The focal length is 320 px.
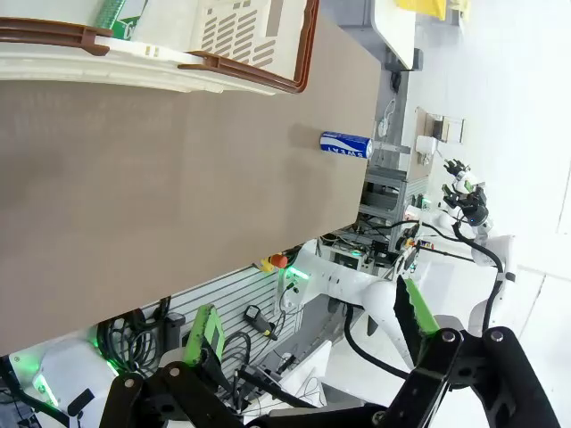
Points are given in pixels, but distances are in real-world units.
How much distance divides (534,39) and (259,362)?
4.93m

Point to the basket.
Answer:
[179, 45]

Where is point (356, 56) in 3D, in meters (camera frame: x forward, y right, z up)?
(0.864, 0.207, 0.481)

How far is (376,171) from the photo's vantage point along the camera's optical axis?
286.9 cm

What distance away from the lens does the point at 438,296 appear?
258.8 cm

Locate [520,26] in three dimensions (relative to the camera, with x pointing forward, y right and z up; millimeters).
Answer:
(3013, 3213, 2648)

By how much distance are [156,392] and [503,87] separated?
480.7 cm

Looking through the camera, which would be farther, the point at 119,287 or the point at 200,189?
the point at 200,189

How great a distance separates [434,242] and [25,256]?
376.6 centimetres

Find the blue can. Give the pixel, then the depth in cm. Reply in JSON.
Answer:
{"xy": [345, 145], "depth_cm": 78.3}

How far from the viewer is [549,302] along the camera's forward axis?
351.9cm

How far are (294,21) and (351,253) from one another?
9.209 feet

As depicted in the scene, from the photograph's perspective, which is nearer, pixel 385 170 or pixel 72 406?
pixel 72 406

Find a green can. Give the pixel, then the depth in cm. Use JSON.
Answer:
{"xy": [111, 13], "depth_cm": 26.8}

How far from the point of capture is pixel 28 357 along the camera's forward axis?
407 millimetres

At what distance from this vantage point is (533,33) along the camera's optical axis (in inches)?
115.60

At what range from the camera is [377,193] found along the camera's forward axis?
2976mm

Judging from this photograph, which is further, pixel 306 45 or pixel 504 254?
pixel 504 254

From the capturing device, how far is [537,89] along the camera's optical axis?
314.0cm

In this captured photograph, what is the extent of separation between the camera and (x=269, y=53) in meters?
0.35
